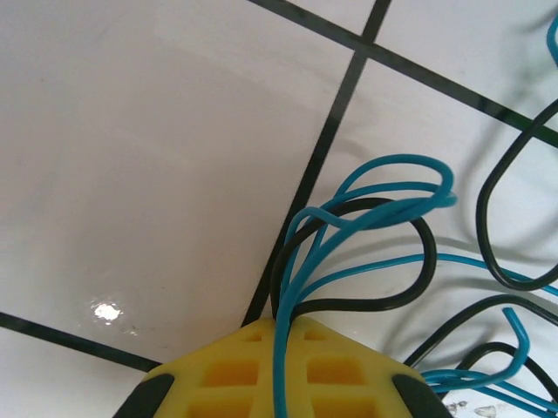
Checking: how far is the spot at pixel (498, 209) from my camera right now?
That's 3.8 inches.

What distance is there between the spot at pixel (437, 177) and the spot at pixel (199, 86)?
My estimate is 2.7 inches.

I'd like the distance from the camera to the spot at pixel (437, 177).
The spot at pixel (437, 177) sits about 3.7 inches away.

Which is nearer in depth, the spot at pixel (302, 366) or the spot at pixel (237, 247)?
The spot at pixel (302, 366) is closer to the camera.

